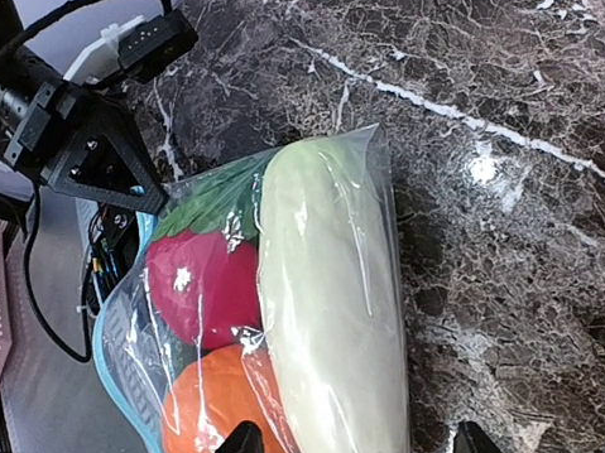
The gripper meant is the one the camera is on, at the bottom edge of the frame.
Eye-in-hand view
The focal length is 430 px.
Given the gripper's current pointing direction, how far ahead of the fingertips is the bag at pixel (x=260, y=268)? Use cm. about 10.1 cm
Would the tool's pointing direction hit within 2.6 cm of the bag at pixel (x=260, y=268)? no
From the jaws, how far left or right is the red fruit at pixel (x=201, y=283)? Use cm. left by 7.8 cm
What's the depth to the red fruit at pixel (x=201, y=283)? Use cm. about 20.5 cm
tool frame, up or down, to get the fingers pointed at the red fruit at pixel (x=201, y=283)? down
